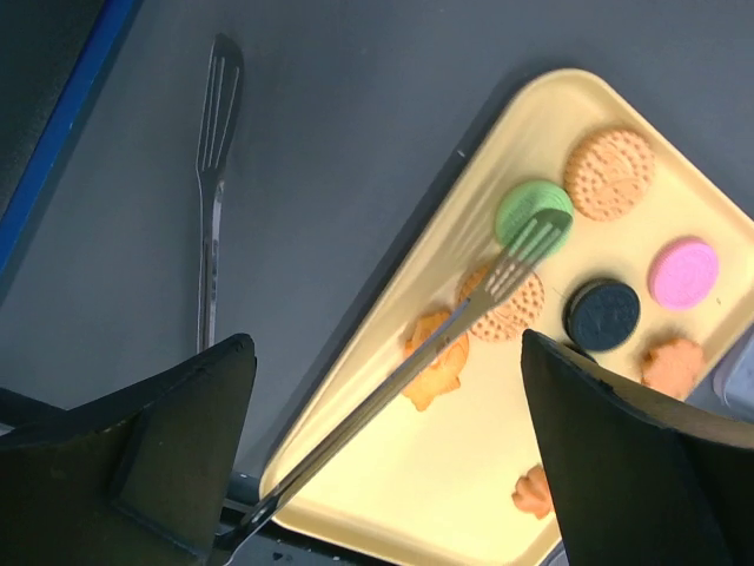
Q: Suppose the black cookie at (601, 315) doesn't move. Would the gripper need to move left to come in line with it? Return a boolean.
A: False
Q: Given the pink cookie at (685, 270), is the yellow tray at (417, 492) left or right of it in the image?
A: Left.
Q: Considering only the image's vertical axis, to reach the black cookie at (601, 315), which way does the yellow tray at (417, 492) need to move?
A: Up.
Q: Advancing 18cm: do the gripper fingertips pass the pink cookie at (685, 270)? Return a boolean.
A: True
